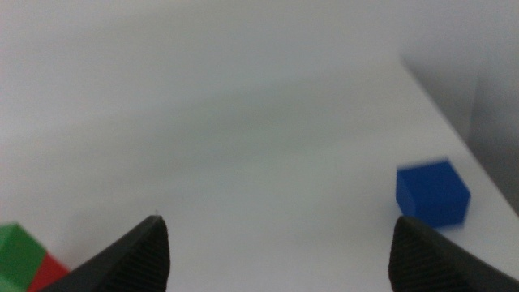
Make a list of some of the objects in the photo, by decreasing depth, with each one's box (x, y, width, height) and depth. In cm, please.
1. green and red block: [0, 223, 69, 69], 33.6 cm
2. blue cube: [396, 160, 74, 67], 32.4 cm

